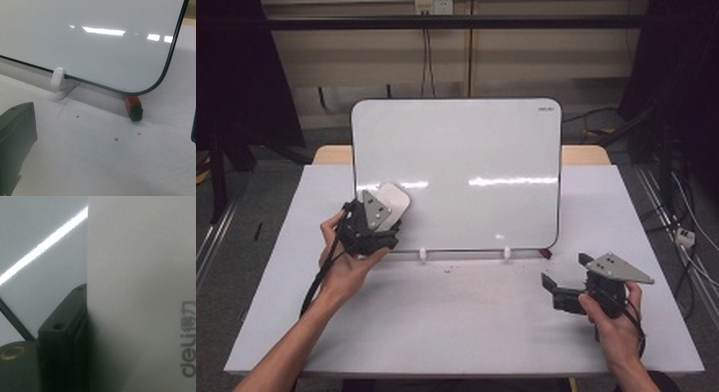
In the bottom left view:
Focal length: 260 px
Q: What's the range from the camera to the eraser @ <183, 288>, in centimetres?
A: 7.9cm
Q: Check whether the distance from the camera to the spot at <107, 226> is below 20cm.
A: yes
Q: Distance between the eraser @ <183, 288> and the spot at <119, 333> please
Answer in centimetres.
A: 2.5cm
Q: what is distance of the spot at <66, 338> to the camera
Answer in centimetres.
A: 7.3cm
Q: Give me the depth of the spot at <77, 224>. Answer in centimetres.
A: 10.0cm
